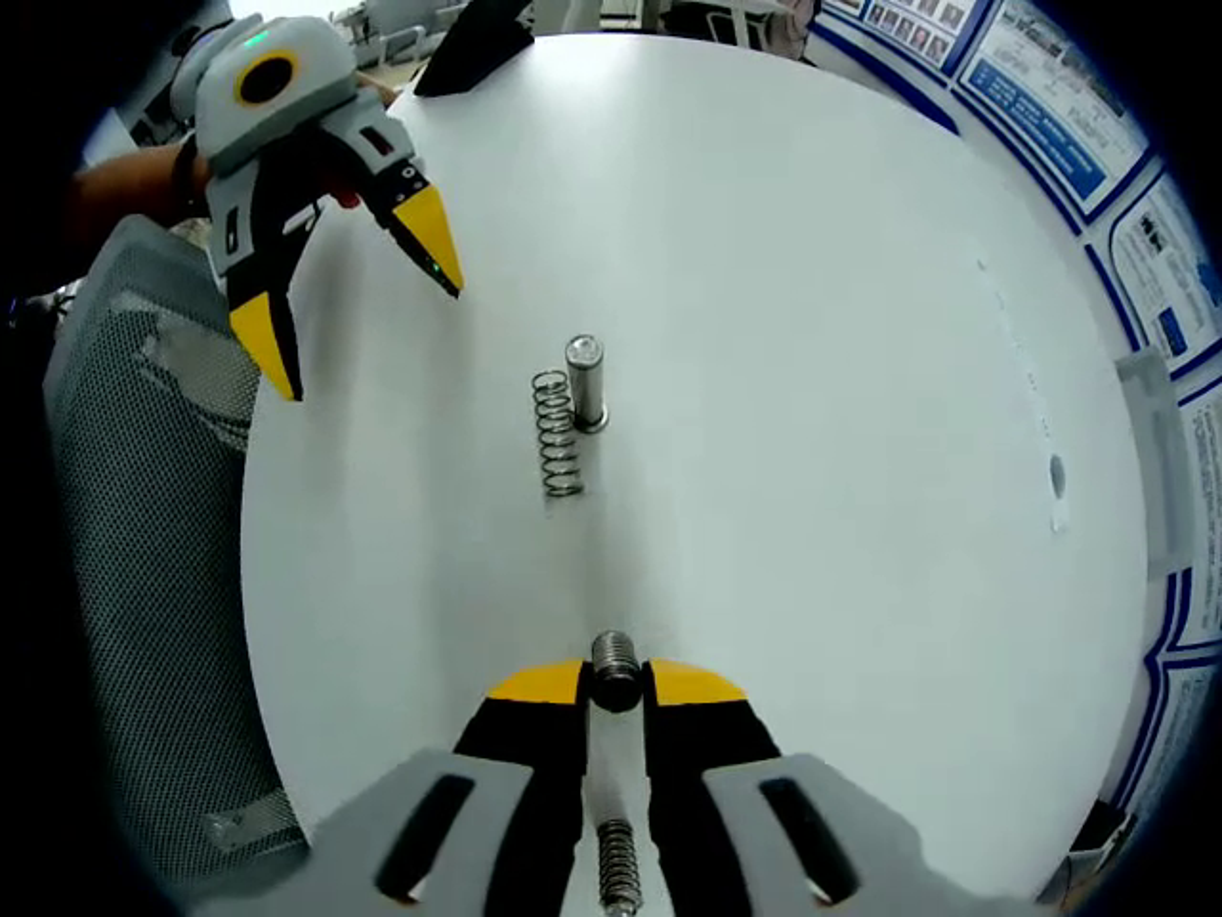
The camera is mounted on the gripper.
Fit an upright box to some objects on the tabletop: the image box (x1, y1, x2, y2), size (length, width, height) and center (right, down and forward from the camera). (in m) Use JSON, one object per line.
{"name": "silver metal pin", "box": [565, 334, 609, 434], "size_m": [0.013, 0.012, 0.058], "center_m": [-0.009, -0.023, 0.146]}

